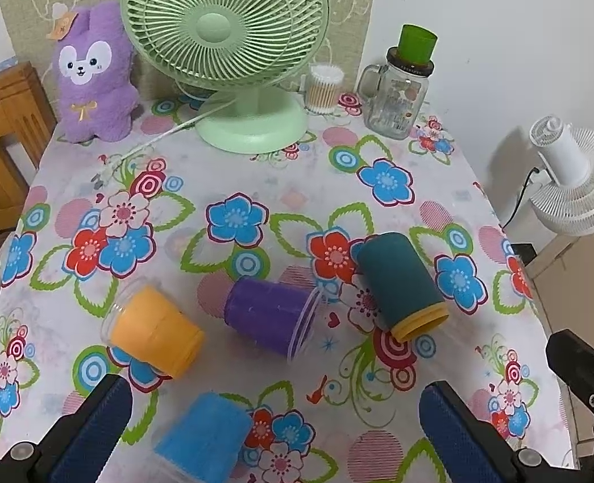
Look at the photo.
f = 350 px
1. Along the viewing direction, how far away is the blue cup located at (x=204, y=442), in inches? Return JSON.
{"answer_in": 8.9}
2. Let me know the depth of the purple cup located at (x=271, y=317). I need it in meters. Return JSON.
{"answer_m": 0.289}
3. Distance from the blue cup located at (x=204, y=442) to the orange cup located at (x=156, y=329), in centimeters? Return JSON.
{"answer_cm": 10.4}
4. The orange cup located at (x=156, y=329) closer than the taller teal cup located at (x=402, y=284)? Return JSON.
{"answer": true}
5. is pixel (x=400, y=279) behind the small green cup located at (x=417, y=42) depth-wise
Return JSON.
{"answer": false}
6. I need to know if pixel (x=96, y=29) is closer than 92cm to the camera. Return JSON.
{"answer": true}
